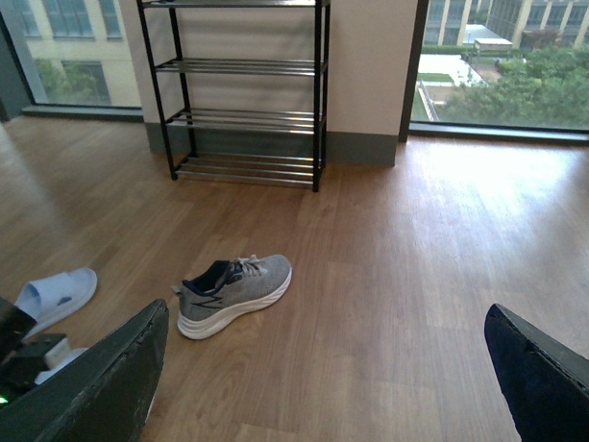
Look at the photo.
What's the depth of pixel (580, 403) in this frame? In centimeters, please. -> I'd say 6.9cm.
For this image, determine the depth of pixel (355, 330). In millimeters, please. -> Around 736mm.
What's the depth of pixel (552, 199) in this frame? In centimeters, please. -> That's 116.6cm.
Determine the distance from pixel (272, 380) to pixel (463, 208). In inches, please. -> It's about 30.6in.
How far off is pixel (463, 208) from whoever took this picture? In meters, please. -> The depth is 1.122m.
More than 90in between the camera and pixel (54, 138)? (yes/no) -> no
